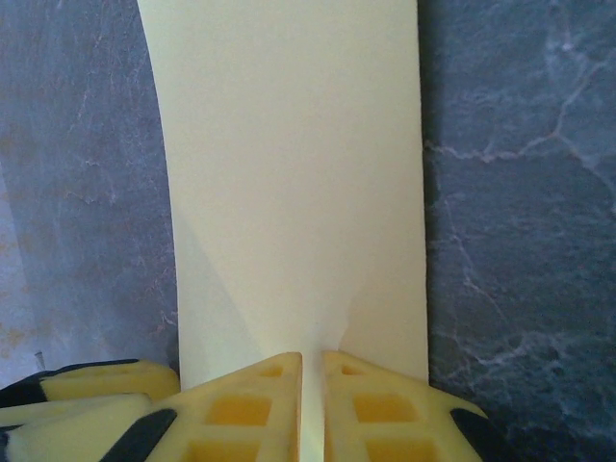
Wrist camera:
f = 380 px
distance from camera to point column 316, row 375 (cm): 9.9
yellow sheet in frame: Yes.
